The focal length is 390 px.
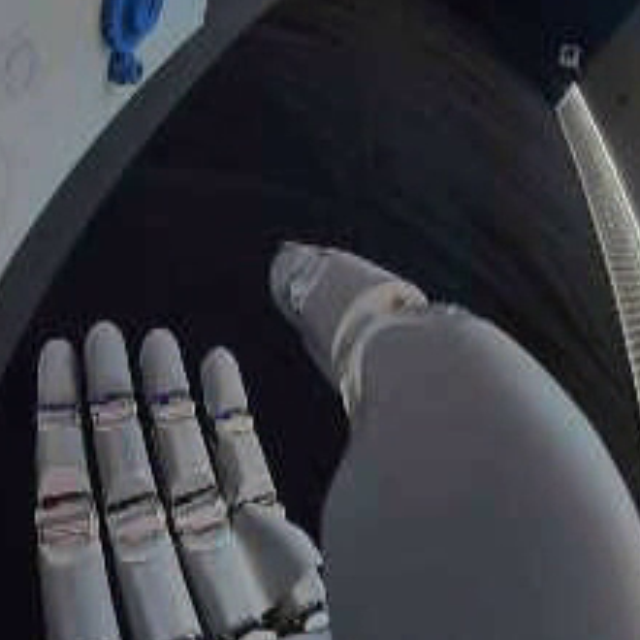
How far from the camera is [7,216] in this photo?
0.190 metres

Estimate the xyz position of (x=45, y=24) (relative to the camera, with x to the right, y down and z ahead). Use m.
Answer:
(-0.141, -0.128, 0.160)

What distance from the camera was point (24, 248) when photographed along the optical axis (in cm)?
22.8

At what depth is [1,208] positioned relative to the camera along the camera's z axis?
182 mm

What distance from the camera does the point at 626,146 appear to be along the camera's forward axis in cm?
189.8

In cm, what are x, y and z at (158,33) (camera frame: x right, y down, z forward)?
(-13.6, -19.7, 29.3)

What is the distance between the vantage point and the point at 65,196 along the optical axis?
26.4 centimetres

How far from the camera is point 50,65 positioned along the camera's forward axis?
17.9 centimetres

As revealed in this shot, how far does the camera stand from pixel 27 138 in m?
0.185

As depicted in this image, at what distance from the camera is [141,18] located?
22.3 centimetres

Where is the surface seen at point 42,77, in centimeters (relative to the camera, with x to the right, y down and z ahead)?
(-15.1, -11.2, 17.6)

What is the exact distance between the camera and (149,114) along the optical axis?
0.367 m
